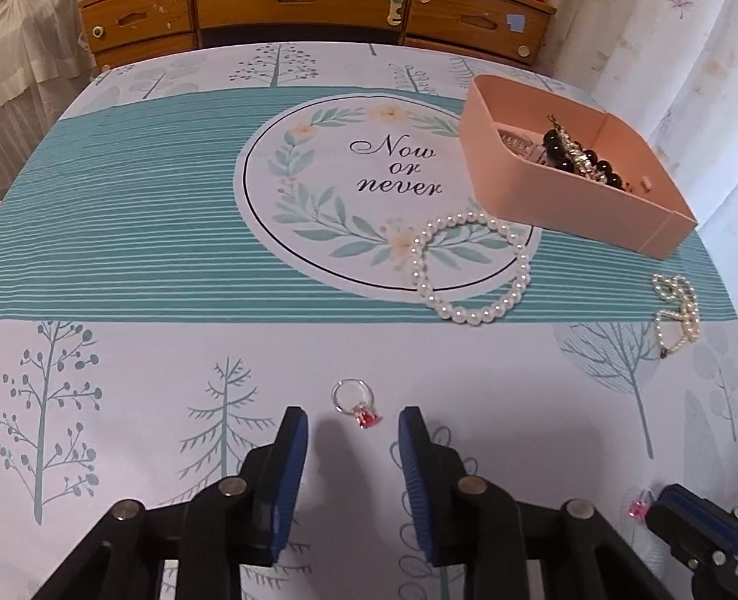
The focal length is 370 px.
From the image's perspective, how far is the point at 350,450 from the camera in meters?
0.136

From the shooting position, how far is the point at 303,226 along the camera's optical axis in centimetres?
19.2

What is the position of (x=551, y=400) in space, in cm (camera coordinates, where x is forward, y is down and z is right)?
(15.7, 4.8, 9.0)

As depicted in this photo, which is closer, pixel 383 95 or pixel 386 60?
pixel 383 95

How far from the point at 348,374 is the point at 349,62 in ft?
1.056

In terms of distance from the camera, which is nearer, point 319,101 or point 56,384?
point 56,384

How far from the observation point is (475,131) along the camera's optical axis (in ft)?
0.732

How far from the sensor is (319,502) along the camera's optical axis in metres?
0.124

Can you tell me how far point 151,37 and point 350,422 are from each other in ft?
3.334

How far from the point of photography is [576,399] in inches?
6.25

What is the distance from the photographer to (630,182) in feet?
0.860

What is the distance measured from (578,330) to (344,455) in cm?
14.3

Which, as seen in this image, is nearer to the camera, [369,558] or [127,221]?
[369,558]

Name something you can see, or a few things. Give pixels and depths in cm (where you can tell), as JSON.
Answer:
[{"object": "dark bead bracelet", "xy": [578, 151]}, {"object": "pink box", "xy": [560, 182], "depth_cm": 18.3}, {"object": "pearl bracelet", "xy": [473, 264]}, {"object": "printed tablecloth", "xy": [127, 254], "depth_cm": 17.0}, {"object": "pearl necklace", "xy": [677, 316]}, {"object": "red stone", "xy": [354, 405], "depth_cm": 14.6}]

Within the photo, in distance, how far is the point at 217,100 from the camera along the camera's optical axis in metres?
0.258

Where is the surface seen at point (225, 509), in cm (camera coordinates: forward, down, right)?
(6.5, 4.5, -3.1)

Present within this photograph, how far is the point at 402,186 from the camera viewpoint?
21.8cm

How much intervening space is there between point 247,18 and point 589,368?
0.934 meters
